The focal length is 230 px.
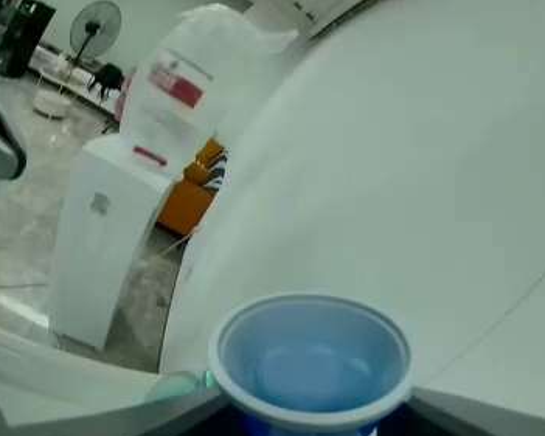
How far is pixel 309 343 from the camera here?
0.314 feet

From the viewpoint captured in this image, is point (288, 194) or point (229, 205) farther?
point (229, 205)

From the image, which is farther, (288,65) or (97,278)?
(288,65)

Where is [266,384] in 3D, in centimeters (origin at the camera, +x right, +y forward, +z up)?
(-0.5, 8.9, -7.4)

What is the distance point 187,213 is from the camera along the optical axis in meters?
1.86

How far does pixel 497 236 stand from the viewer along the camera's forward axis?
152mm

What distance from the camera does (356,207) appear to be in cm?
34.5

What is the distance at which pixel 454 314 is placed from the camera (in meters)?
0.15

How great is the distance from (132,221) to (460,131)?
825 millimetres

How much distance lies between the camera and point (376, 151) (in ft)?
1.26

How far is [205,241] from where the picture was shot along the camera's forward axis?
4.087 ft

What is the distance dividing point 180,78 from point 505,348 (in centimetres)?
80.4

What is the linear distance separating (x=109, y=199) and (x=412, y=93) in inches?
32.22

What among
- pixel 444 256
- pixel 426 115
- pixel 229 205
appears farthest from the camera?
pixel 229 205

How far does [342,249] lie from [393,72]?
1.655ft

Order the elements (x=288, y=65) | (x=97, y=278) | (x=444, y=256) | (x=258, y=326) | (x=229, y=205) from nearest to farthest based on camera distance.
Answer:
(x=258, y=326), (x=444, y=256), (x=97, y=278), (x=229, y=205), (x=288, y=65)

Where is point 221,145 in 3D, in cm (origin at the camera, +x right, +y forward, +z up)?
(-72.6, 336.9, 103.4)

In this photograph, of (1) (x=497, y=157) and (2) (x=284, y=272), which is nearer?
(1) (x=497, y=157)

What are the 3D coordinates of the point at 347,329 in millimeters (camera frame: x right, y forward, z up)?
(32, 90, -48)

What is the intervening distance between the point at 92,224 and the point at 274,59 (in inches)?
139.82

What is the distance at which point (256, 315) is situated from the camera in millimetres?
95

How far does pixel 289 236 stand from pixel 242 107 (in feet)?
11.36

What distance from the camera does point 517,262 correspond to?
0.13 meters
